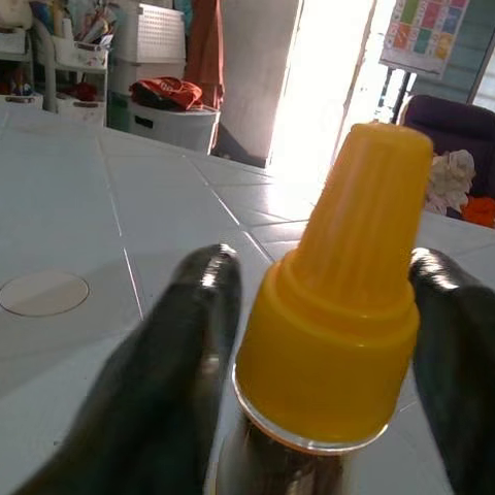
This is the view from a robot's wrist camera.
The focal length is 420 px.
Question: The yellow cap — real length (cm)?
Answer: roughly 5.3 centimeters

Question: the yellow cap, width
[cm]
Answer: roughly 2.4 centimeters

